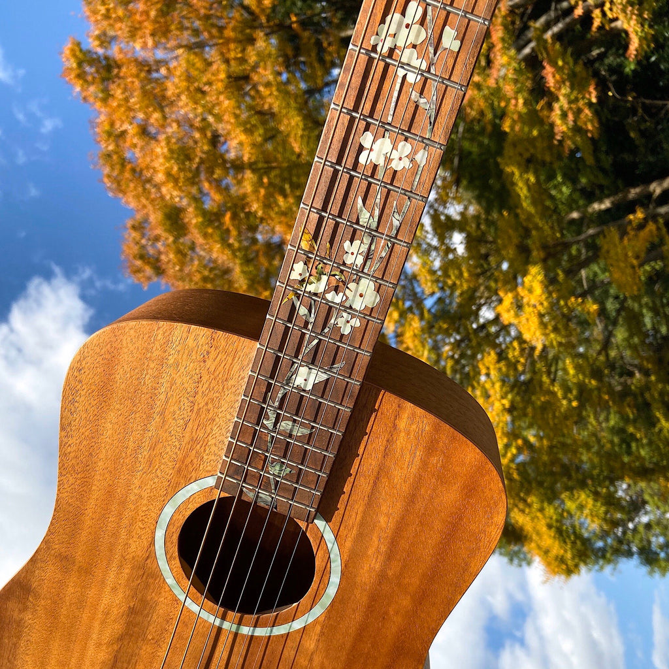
Find the difference in distance from the camera, the sound hole seen at (247, 557) versus the fret wire seen at (411, 68). 108 mm
How far into the scene is the point at (279, 394), counting from the camera? 473 mm
I'd like the distance from the camera to the point at (321, 454). 477 mm
distance camera the point at (344, 287) 456 mm
For this image, determine the depth of the point at (99, 362). 475 mm
how far is the sound hole seen at (247, 557) from the fret wire seen at (411, 68) in real life 275 mm
Roughly how far is the point at (279, 394) from the point at (344, 287) in the actual scene? 63 mm
